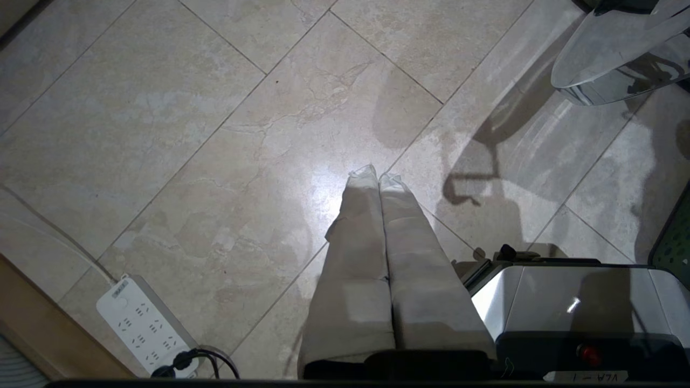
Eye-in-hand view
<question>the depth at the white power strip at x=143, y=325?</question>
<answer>699 millimeters</answer>
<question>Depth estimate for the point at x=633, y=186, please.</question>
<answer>757 millimeters</answer>
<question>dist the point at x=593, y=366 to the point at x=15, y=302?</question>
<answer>1017 millimeters</answer>
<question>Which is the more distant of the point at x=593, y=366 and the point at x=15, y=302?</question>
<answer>the point at x=15, y=302</answer>
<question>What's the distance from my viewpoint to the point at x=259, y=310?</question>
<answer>722 millimeters</answer>
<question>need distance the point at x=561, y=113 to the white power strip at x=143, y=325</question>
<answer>995 millimeters</answer>
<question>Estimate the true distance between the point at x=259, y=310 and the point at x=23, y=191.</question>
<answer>561 millimeters</answer>
